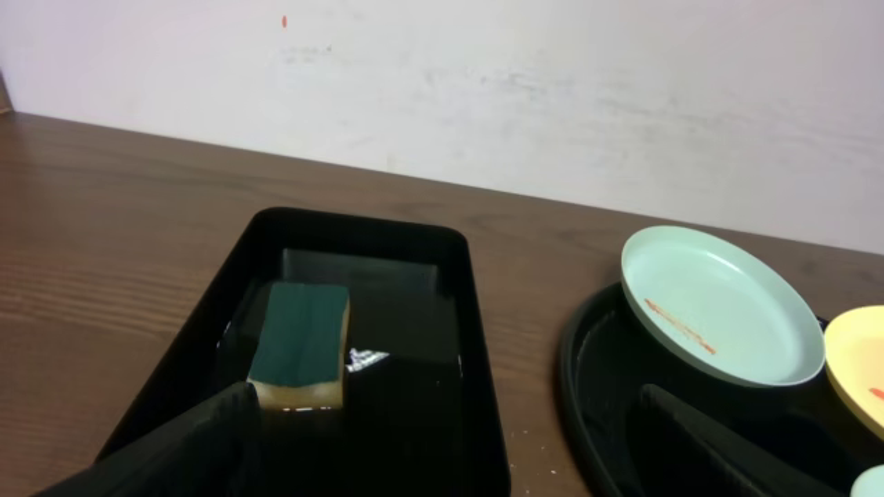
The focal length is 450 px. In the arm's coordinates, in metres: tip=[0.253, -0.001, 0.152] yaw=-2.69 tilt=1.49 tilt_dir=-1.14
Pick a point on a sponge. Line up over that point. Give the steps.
Sponge: at (296, 373)
Where the gripper would land: below the picture
Error right in the picture: about -0.064 m
Error up in the picture: about 0.127 m
Picture right, in the arm's axes = (cos(yaw), sin(yaw)) = (cos(-2.69), sin(-2.69)) = (-0.900, -0.436)
Picture up, in the arm's axes = (-sin(yaw), cos(yaw)) = (0.436, -0.900)
Move = error right * picture right + error up * picture up = -0.064 * (-0.900, -0.436) + 0.127 * (0.436, -0.900) = (0.113, -0.086) m
New position = tip + move = (0.253, -0.001) + (0.113, -0.086) = (0.366, -0.087) m
Length of the move = sqrt(0.113^2 + (-0.086)^2) = 0.142 m
Lined up before the move (within 0.02 m)? 0.142 >= 0.02, so no
